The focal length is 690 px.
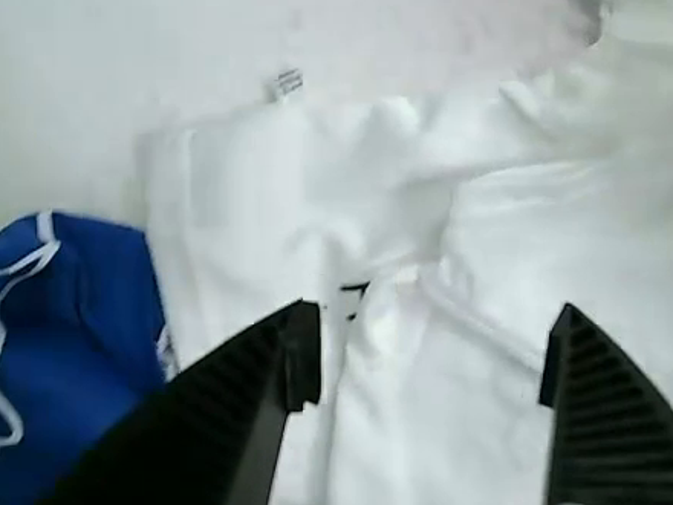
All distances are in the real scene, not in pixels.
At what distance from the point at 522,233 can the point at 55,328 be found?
183 mm

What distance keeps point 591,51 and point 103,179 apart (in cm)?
20.1

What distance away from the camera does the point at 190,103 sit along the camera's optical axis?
281 millimetres

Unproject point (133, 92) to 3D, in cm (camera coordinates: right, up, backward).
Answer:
(-8.4, 6.6, -28.6)

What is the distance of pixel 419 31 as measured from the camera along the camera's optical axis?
0.850 ft

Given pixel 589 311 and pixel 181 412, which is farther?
pixel 589 311

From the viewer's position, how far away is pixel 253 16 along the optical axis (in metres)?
0.272

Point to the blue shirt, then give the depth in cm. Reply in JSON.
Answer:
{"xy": [31, 332], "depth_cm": 26.5}

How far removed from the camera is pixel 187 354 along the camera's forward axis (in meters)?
0.273

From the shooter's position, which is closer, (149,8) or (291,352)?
(291,352)

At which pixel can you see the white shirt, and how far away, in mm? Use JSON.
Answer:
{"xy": [597, 213], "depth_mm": 257}

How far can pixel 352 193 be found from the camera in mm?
273

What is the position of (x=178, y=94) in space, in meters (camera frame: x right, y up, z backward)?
(-0.065, 0.065, -0.282)

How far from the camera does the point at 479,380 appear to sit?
0.275 m

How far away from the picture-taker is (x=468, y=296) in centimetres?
27.1

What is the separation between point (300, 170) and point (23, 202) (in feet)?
0.406

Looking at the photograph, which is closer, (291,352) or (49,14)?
(291,352)

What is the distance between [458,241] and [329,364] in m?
0.073

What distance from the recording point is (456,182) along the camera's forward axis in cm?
26.4
